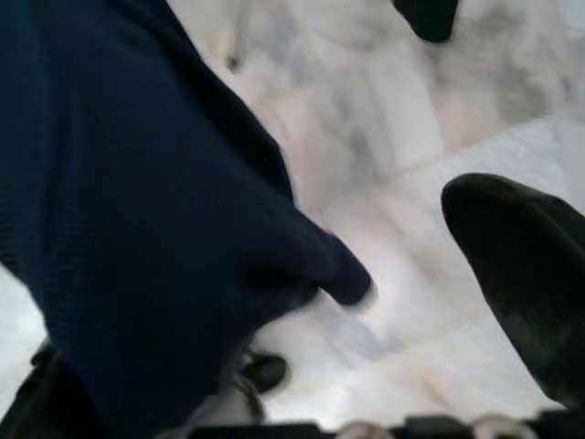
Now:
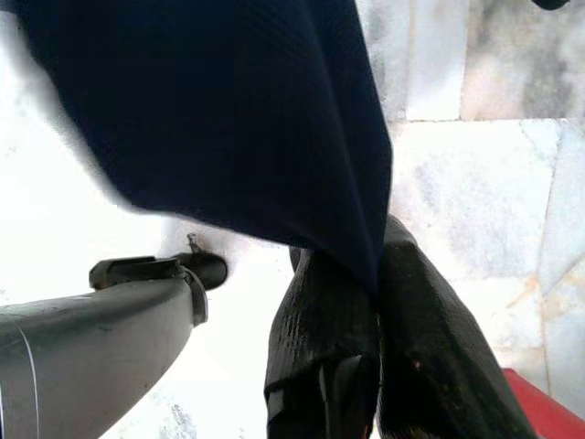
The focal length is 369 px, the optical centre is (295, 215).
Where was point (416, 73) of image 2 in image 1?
[393, 129]
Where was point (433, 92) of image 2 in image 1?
[415, 139]
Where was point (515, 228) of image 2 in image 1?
hidden
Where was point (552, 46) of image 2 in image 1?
[505, 61]
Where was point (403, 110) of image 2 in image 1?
[394, 164]
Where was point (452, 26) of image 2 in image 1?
[408, 80]
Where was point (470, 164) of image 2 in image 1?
hidden
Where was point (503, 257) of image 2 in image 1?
hidden
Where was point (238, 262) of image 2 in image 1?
[294, 356]
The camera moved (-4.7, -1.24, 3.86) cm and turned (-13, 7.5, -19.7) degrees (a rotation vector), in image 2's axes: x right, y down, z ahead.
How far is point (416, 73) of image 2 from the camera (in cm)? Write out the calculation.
Same point in image 1: (393, 129)
Lens distortion: small
With the camera's turn undone = (393, 129) rotated by (13, -7.5, 19.7) degrees = (387, 73)
Disparity in x = 387 - 416 = -29 px
Pixels from centre = 387 - 295 = 92 px
Depth = (focal length * move right - pixels from centre * move ahead) / disparity = (369 * (-4.7) - 92 * 3.86) / (-29) = (-1734.3 - 355.12) / (-29) = -2089.42 / (-29) = 72.0 cm
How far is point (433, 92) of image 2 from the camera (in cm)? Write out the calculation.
Same point in image 1: (415, 139)
Lens distortion: small
With the camera's turn undone = (415, 139) rotated by (13, -7.5, 19.7) degrees = (403, 92)
Disparity in x = 403 - 433 = -30 px
Pixels from centre = 403 - 295 = 108 px
Depth = (focal length * move right - pixels from centre * move ahead) / disparity = (369 * (-4.7) - 108 * 3.86) / (-30) = (-1734.3 - 416.88) / (-30) = -2151.18 / (-30) = 71.7 cm
